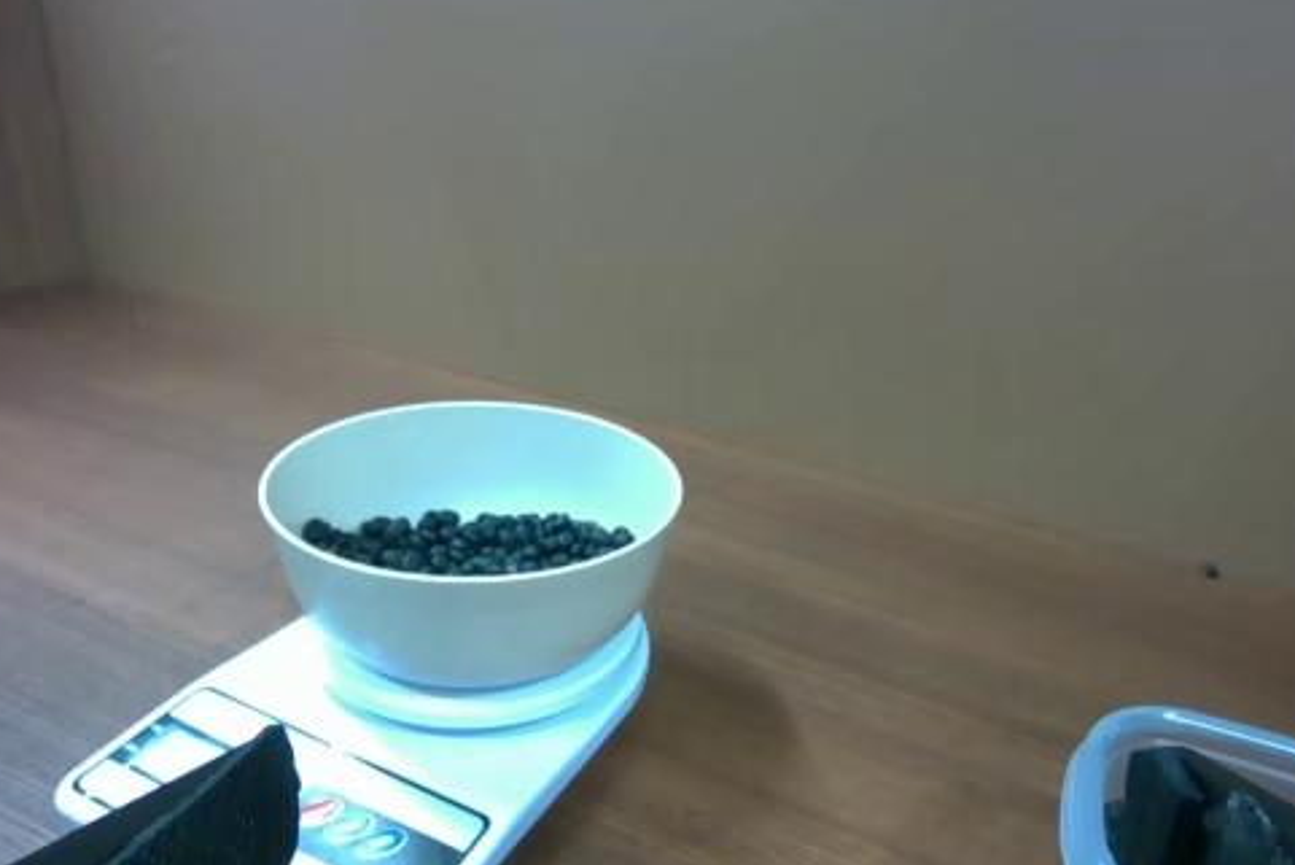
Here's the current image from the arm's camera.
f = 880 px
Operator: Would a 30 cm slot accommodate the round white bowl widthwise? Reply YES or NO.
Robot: YES
